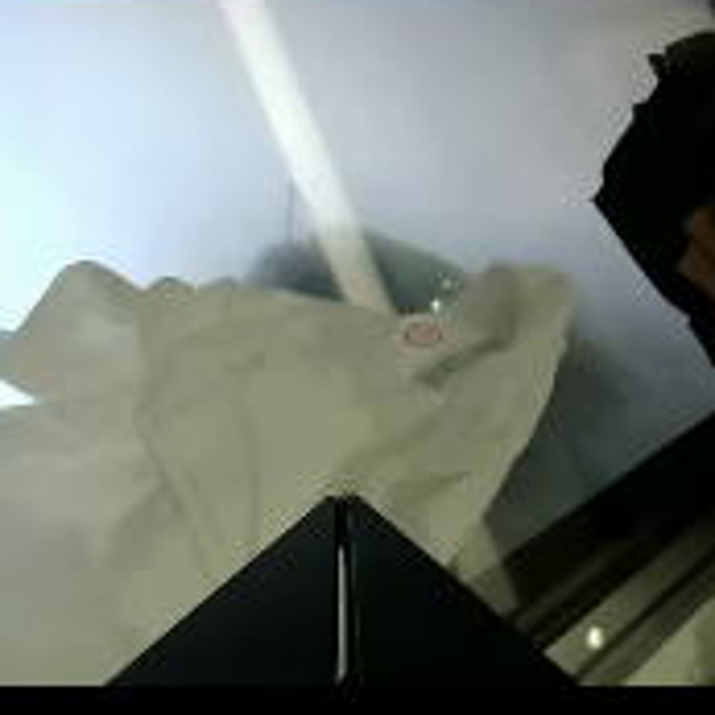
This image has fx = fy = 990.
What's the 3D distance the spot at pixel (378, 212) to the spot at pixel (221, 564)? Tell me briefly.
Roughly 25.1 centimeters in a straight line.
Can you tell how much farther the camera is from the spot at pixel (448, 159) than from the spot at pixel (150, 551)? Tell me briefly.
Looks like 20.6 centimeters.
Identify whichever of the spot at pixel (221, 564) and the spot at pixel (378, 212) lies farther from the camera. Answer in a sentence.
It would be the spot at pixel (378, 212).
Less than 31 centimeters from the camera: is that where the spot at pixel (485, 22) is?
No.
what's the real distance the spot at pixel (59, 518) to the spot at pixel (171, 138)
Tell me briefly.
Best guess: 22.3 centimeters.
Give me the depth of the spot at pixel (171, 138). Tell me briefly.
Roughly 54.9 centimeters.
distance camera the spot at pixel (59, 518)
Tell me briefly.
Depth: 44.9 centimeters.
